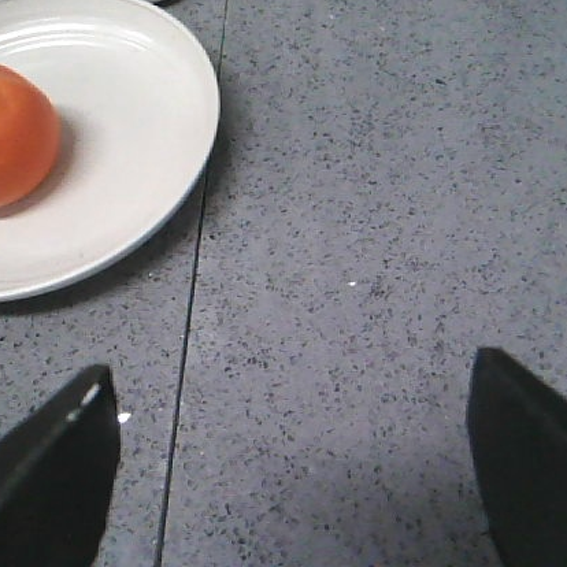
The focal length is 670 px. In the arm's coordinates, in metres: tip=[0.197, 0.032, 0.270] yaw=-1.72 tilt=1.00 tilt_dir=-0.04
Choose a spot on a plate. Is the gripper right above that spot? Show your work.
Plate: pixel (125, 74)
Going straight down, the gripper lands at: (376, 562)
Offset right in the picture ≈ -0.114 m
Offset up in the picture ≈ 0.253 m
Picture right, in the arm's axes = (cos(yaw), sin(yaw)) = (cos(-1.72), sin(-1.72)) = (-0.149, -0.989)
Picture up, in the arm's axes = (-sin(yaw), cos(yaw)) = (0.989, -0.149)
Move = offset right * picture right + offset up * picture up = -0.114 * (-0.149, -0.989) + 0.253 * (0.989, -0.149) = (0.267, 0.075) m
New position = tip + move = (0.197, 0.032) + (0.267, 0.075) = (0.464, 0.107) m
Length of the move = sqrt(0.267^2 + 0.075^2) = 0.277 m
Lined up (within 0.02 m)? 0.277 >= 0.02, so no
